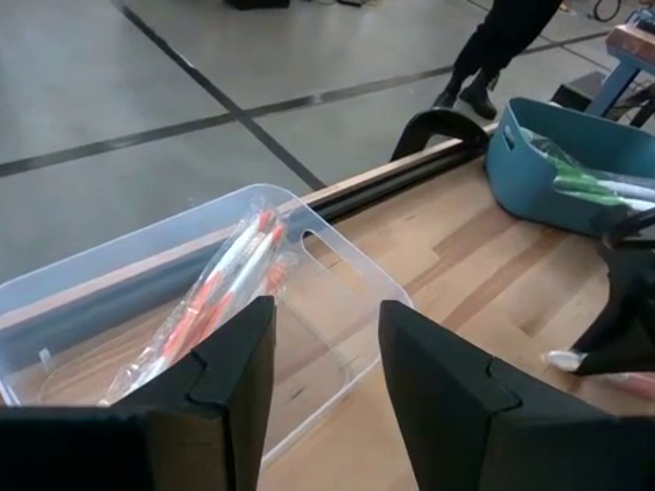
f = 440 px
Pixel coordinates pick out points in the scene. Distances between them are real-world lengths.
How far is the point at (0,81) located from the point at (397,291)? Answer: 2300 mm
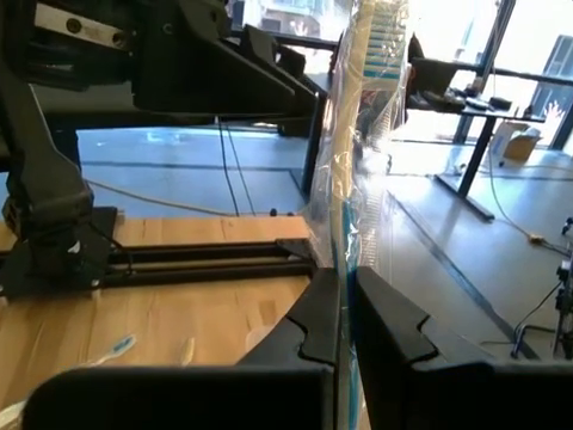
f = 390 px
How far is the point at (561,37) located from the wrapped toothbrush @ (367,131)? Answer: 5451 mm
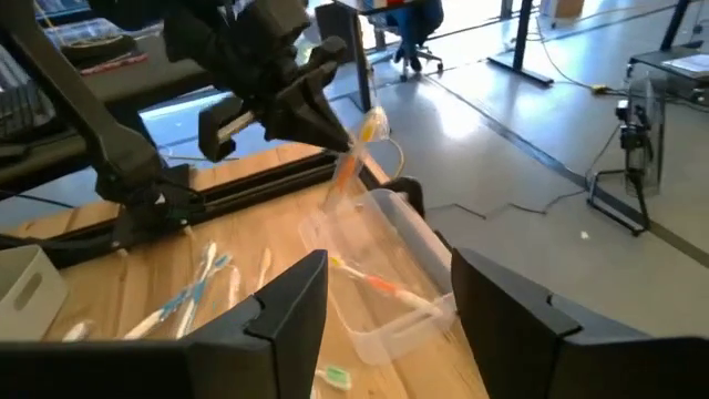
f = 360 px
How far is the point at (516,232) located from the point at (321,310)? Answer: 1748 mm
